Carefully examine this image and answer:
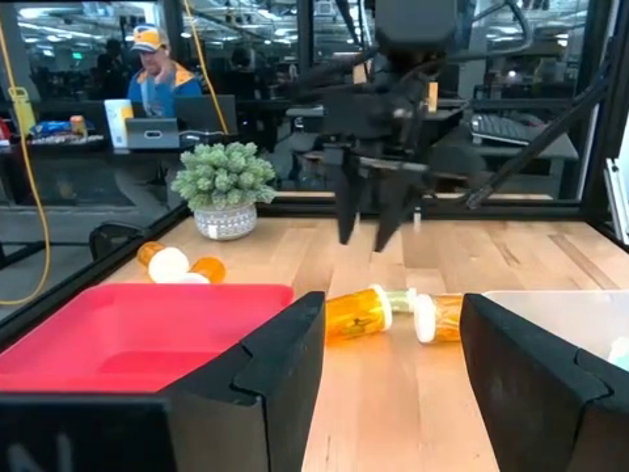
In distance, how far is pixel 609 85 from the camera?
0.631 metres

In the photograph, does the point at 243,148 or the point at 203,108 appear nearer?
the point at 243,148

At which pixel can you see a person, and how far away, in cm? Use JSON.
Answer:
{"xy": [151, 66], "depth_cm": 223.8}

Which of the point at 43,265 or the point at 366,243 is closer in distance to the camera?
the point at 366,243

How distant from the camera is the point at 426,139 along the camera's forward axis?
0.367 m

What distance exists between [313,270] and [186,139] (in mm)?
1575

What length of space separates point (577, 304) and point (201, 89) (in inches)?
94.72

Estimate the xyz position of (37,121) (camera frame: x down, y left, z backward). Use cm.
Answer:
(-66.4, 159.6, -261.8)

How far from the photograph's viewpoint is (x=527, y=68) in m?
3.262

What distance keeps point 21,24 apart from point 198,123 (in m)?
2.229

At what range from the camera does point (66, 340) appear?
35.6 centimetres

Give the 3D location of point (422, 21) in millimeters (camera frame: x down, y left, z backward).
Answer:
(-153, -77, -296)

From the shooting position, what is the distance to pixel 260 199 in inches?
26.31

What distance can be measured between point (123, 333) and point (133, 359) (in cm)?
2.7

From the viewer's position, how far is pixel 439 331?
38.2cm

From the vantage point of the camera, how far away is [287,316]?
90 mm

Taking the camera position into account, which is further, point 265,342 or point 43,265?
point 43,265

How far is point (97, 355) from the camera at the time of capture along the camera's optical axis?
0.388 m
